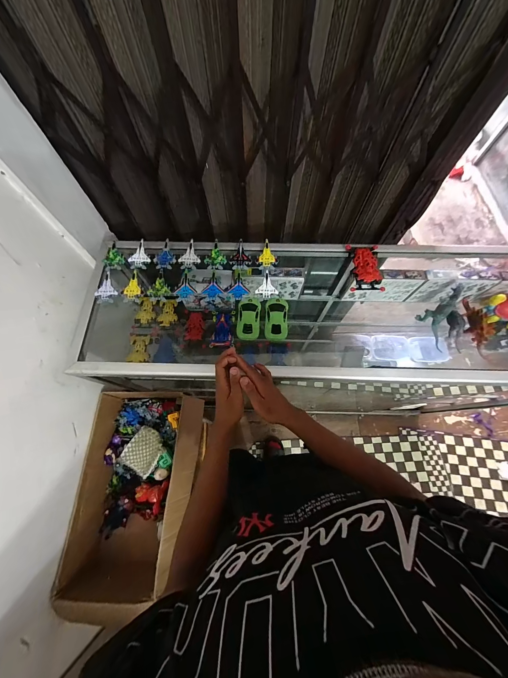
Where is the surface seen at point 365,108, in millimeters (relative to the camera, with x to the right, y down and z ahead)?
(298, -616, 650)

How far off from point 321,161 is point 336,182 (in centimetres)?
16.8

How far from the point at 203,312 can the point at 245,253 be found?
30.3 cm

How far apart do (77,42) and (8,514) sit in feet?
3.423

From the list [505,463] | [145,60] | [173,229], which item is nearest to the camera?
[145,60]

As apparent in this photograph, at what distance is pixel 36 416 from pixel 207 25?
0.974 m

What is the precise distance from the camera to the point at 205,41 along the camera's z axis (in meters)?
0.540

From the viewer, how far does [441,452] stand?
1.509 m

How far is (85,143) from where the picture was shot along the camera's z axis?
0.640 metres

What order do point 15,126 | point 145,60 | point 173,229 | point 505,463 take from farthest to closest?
point 505,463 > point 173,229 > point 145,60 > point 15,126

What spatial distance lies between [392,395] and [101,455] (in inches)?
64.67

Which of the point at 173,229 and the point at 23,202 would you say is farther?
the point at 173,229

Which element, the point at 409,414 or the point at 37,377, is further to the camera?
the point at 409,414

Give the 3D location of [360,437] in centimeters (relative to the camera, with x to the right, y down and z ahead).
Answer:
(66.4, 61.3, 151.3)

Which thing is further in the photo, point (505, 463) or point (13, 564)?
point (505, 463)

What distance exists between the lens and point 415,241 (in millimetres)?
2246

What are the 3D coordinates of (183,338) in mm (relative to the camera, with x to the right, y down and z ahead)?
(-248, -2, 851)

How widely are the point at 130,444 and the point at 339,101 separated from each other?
1.162 meters

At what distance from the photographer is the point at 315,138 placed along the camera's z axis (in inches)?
27.37

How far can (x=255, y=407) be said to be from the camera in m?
0.493

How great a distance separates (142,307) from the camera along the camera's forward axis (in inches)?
34.55

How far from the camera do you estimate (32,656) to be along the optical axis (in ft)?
1.846

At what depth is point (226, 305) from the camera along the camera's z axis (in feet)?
2.847
